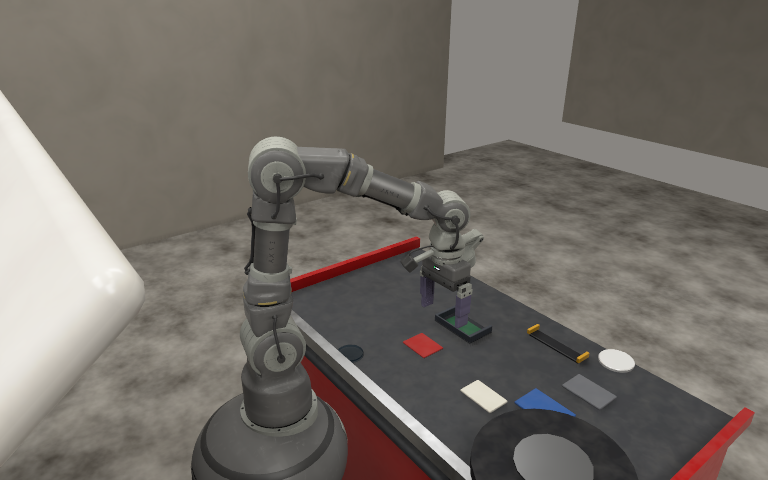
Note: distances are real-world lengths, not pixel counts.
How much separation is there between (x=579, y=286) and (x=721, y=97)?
4.132 m

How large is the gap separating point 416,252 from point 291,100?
9.749 feet

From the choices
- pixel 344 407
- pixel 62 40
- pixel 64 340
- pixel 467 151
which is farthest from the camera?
pixel 467 151

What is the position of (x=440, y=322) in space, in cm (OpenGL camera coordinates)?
(18.2, -26.6, -178.4)

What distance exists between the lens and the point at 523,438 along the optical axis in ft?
4.032

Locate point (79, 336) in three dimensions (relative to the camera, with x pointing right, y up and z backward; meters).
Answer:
(-0.315, -0.100, -0.573)

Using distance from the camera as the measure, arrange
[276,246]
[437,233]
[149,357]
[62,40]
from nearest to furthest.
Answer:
1. [276,246]
2. [437,233]
3. [149,357]
4. [62,40]

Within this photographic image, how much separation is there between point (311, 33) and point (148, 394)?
125.77 inches

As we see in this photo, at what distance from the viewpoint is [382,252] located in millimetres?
2179

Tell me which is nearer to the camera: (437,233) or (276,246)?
(276,246)

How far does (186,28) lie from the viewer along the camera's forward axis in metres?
4.064

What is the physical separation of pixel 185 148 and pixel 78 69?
2.981ft

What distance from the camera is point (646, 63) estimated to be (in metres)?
6.993

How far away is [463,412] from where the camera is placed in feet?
4.687

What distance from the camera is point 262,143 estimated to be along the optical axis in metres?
0.963

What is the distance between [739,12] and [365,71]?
13.972 feet

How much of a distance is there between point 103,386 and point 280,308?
2.322m

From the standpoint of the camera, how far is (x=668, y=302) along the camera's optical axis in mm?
3646

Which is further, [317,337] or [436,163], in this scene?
[436,163]

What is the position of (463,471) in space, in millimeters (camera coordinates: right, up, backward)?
(170, -495, -1184)

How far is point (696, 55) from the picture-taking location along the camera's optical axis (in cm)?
650.6

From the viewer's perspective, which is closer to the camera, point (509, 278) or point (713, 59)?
point (509, 278)

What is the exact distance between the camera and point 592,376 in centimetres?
155.8
